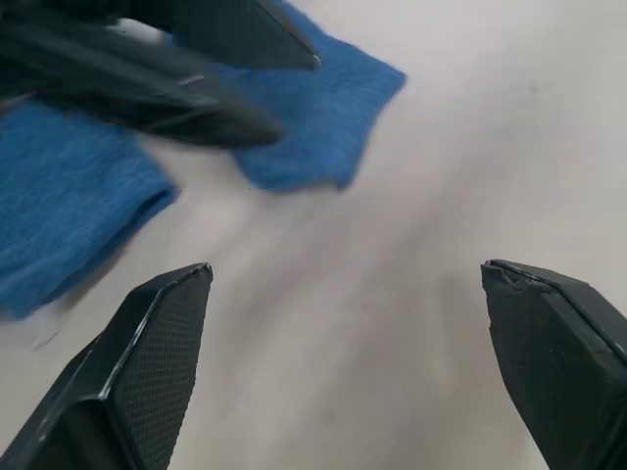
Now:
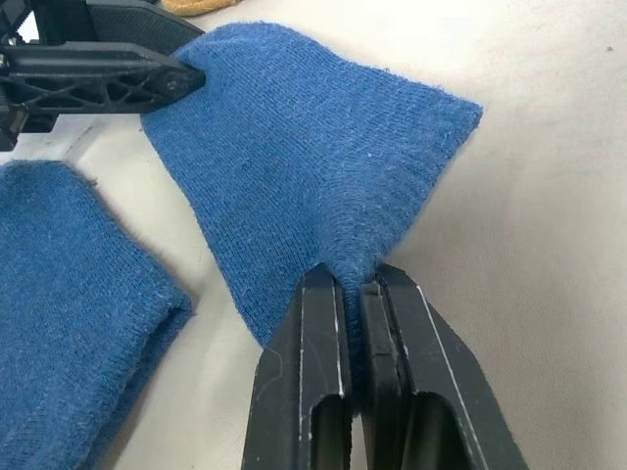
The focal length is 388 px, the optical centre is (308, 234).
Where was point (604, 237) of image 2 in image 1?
[448, 209]
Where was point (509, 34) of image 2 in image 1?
[430, 77]
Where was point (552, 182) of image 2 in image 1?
[428, 172]
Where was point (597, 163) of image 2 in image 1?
[457, 167]
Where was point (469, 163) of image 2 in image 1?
[382, 149]
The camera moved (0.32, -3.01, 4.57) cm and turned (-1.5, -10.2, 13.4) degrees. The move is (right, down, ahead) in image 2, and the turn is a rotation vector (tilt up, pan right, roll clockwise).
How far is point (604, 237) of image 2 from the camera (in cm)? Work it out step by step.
Same point in image 1: (448, 209)
Lens distortion: small
With the camera's turn undone = (448, 209) rotated by (1.5, 10.2, -13.4) degrees = (520, 153)
Parallax in x = 520 - 604 = -84 px
Pixels from centre = 520 - 308 = 212 px
Depth = (focal length * move right - pixels from centre * move ahead) / parallax = (388 * 0.32 - 212 * 4.57) / (-84) = (124.16 - 968.84) / (-84) = -844.68 / (-84) = 10.1 cm
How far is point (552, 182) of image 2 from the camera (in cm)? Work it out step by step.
Same point in image 1: (428, 172)
Lens distortion: small
With the camera's turn undone = (428, 172) rotated by (1.5, 10.2, -13.4) degrees = (488, 120)
Parallax in x = 488 - 552 = -64 px
Pixels from centre = 488 - 308 = 180 px
Depth = (focal length * move right - pixels from centre * move ahead) / parallax = (388 * 0.32 - 180 * 4.57) / (-64) = (124.16 - 822.6) / (-64) = -698.44 / (-64) = 10.9 cm
